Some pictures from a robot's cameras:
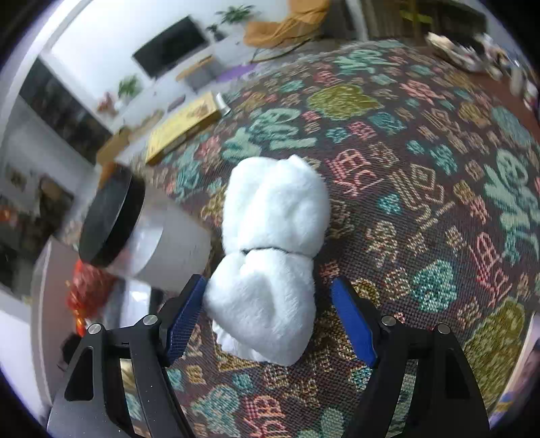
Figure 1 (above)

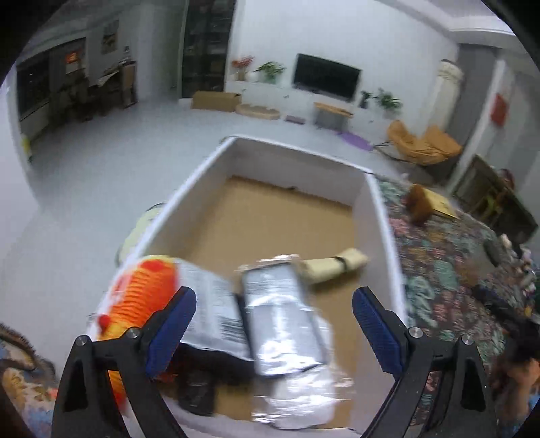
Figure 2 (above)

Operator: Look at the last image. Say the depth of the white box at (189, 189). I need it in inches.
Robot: 10.9 inches
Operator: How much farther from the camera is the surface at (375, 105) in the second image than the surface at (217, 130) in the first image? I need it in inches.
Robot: 70.7 inches
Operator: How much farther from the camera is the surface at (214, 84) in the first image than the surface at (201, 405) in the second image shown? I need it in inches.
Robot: 64.8 inches
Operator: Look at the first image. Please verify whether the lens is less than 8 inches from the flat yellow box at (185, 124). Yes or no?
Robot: No
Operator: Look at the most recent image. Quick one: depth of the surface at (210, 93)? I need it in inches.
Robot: 85.3 inches
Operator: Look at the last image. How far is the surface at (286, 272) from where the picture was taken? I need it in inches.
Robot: 9.8 inches
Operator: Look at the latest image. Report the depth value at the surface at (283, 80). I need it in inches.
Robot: 86.3 inches
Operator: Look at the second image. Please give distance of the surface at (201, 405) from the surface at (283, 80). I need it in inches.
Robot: 117.8 inches
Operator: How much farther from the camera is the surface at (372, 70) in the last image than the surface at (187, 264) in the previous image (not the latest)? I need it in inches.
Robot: 64.4 inches
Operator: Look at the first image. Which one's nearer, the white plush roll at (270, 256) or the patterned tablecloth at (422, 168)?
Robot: The white plush roll
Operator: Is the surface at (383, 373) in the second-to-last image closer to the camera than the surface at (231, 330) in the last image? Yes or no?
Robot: Yes
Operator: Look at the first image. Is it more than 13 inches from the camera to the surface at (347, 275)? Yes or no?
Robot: No
